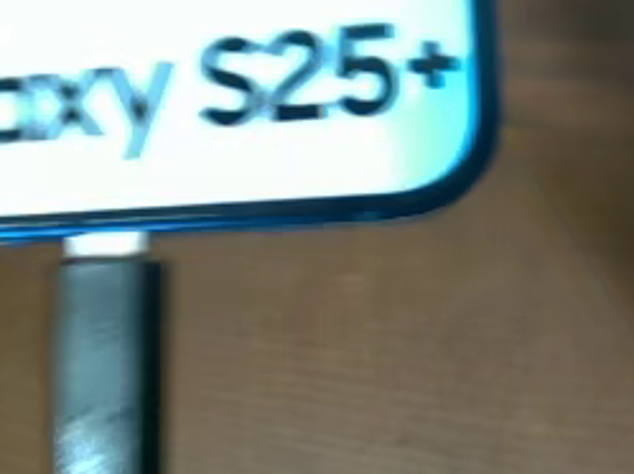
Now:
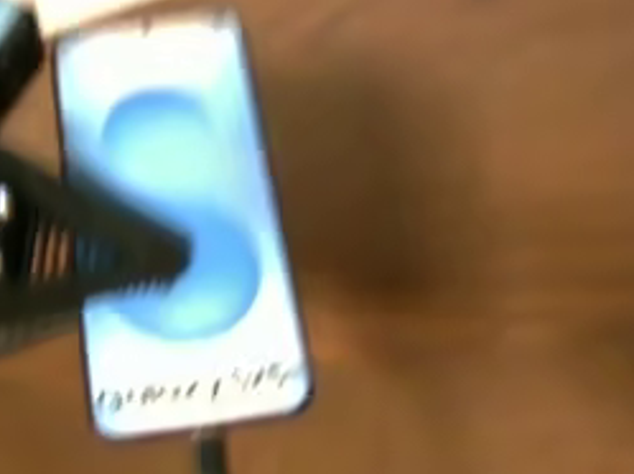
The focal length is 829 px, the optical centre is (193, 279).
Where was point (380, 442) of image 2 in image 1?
[550, 264]
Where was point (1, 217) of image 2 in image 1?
out of view
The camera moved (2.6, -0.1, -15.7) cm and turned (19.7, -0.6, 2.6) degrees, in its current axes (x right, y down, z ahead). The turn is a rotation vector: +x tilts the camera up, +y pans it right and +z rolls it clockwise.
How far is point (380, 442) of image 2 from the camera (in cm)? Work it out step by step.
In image 1: (550, 264)
Lens distortion: small
Without the rotation = (550, 264) rotated by (-19.7, 0.6, -2.6) degrees = (585, 542)
Disparity in x = 585 - 380 = 205 px
Pixels from centre = 585 - 193 = 392 px
Depth = (focal length * move right - pixels from centre * move ahead) / disparity = (829 * 2.6 - 392 * (-15.7)) / 205 = (2155.4 - (-6154.4)) / 205 = 8309.8 / 205 = 40.5 cm
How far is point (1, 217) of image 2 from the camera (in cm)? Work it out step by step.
In image 1: out of view, so can't triangulate
Depth by eye: about 27.2 cm
